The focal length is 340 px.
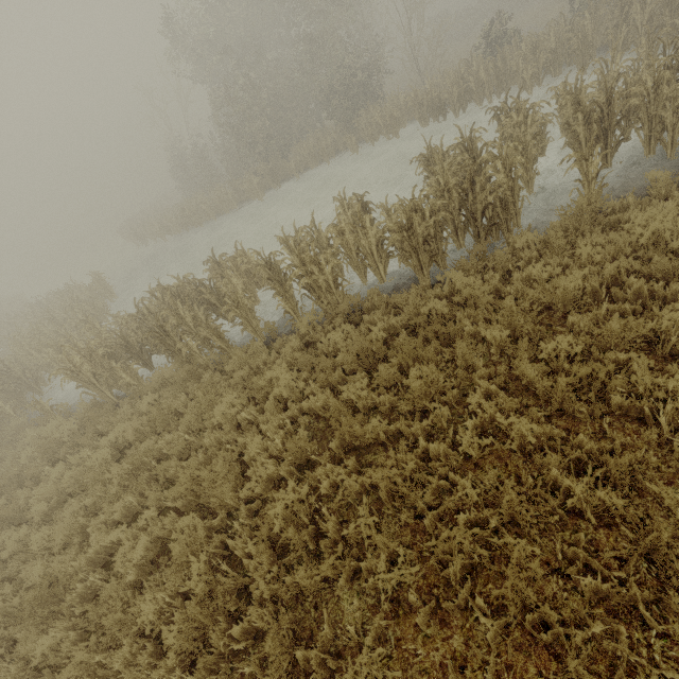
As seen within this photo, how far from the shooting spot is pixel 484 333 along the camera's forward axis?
211 inches

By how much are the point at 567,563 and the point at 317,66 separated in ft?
97.2

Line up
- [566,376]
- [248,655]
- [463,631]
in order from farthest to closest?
[566,376]
[248,655]
[463,631]

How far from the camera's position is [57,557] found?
5.89 metres

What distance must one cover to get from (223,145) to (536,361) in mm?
31652

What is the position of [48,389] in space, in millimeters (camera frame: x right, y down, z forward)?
(-12083, 2091, 14086)

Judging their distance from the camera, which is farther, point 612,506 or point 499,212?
point 499,212

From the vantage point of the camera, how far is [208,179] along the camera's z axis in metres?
30.7

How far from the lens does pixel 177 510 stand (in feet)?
19.7

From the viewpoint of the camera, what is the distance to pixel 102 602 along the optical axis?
193 inches

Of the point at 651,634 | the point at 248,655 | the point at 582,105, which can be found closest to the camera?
the point at 651,634

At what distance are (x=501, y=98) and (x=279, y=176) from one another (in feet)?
51.2

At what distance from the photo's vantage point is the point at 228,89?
21234mm

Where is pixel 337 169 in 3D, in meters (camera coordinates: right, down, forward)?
(-0.10, -10.27, 20.48)

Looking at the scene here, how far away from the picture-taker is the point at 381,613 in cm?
358

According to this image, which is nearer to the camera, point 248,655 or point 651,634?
point 651,634

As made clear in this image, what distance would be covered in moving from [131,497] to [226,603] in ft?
10.1

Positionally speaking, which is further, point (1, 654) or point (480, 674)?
point (1, 654)

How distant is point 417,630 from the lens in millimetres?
3426

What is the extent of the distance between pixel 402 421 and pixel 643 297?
12.8ft

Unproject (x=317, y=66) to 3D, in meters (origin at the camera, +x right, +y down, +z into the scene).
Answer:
(-1.52, -19.04, 23.66)

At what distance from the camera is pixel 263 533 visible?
4.33 m

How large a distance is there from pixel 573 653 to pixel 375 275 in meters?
7.13
